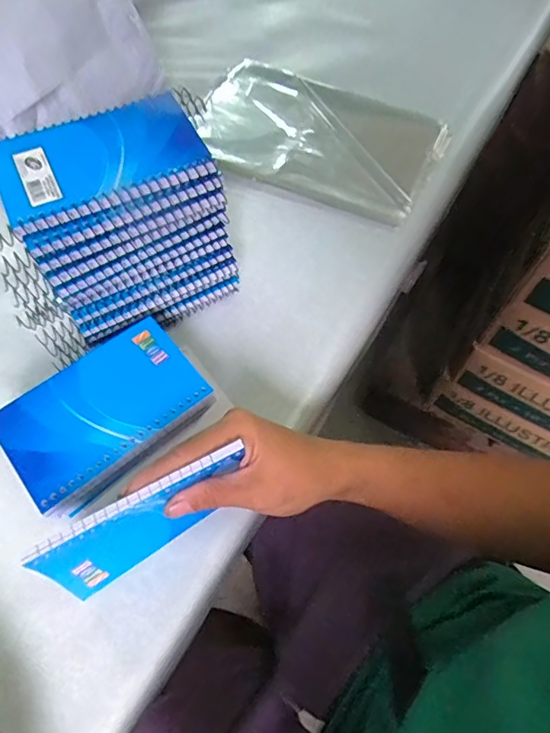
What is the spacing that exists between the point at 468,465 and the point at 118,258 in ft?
0.898

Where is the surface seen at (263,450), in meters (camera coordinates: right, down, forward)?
(-0.007, 0.050, 0.292)

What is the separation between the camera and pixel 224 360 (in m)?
0.401

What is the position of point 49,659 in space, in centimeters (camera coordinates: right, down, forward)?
(-13.7, 17.8, 29.8)

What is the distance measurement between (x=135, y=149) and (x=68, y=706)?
0.343 m

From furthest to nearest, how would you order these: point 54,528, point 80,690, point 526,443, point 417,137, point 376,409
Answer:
point 376,409, point 526,443, point 417,137, point 54,528, point 80,690

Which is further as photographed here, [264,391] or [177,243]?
[264,391]

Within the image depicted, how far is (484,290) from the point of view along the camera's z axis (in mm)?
988

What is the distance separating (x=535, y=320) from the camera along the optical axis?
71.6 cm

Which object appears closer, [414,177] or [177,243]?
[177,243]

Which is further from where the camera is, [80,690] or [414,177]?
[414,177]

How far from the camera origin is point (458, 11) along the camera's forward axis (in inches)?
33.86

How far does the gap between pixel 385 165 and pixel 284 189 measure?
0.335ft

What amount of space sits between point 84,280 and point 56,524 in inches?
6.52

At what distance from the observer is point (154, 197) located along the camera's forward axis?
0.308 metres

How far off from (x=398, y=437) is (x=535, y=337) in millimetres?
551

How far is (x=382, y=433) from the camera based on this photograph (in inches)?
47.98

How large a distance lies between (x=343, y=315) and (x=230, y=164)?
20.7 centimetres

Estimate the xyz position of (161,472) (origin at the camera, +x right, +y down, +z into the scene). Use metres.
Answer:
(-0.064, 0.060, 0.275)

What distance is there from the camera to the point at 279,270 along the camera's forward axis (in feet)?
1.460

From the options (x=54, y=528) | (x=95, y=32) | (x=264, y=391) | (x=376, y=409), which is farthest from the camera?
(x=376, y=409)

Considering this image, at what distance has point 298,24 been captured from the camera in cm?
63.0

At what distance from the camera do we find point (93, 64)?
445 millimetres
